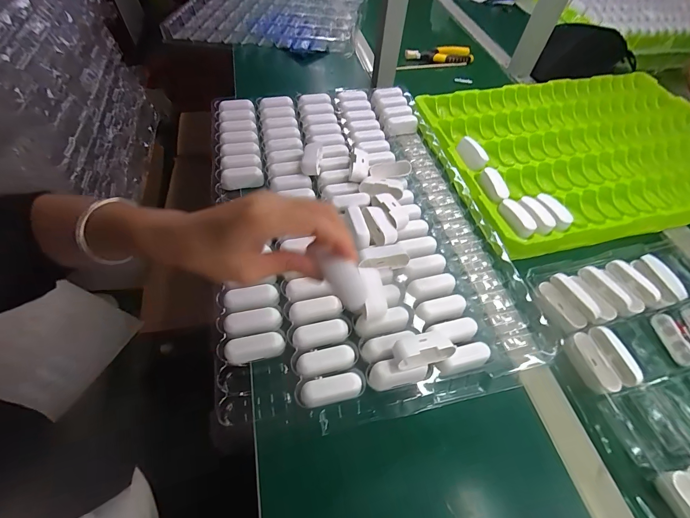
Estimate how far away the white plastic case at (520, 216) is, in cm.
46.0
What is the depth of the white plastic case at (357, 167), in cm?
48.9
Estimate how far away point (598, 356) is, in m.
0.339
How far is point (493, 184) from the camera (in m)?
0.480
